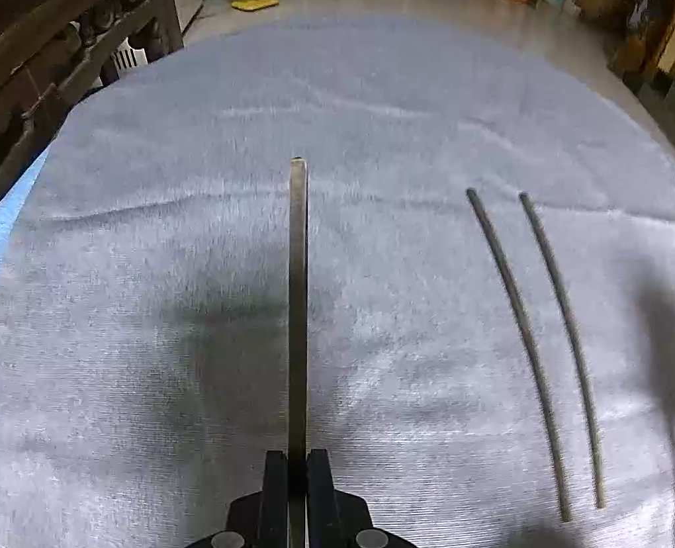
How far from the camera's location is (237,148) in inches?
12.71

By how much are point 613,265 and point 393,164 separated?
20.7cm

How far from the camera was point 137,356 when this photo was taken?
8.50 inches

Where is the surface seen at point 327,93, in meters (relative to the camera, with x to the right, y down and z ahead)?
(-0.006, -0.182, 0.380)

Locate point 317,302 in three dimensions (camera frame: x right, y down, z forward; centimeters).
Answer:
(-1.2, 1.7, 24.7)

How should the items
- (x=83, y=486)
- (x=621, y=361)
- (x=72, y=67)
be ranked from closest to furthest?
(x=83, y=486) → (x=621, y=361) → (x=72, y=67)

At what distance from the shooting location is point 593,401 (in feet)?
0.744

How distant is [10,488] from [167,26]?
0.831m

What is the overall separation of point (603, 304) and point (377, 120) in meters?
0.248

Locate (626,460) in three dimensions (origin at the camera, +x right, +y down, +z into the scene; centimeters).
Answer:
(20.4, 11.1, 20.5)

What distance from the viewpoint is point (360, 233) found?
0.916ft

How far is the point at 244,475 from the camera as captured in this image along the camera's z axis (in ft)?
0.611

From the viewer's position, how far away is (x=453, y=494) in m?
0.189

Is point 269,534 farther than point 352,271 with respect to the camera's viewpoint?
No

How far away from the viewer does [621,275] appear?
0.291 meters

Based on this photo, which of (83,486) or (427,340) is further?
(427,340)

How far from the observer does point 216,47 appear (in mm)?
442

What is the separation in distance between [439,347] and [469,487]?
0.084 metres

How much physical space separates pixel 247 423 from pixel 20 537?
0.162 meters

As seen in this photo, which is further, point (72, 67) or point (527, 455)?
point (72, 67)

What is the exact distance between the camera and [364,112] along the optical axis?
0.364 meters

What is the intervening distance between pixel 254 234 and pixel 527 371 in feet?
0.655

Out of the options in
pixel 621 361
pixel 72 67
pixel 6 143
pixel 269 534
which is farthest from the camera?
pixel 72 67
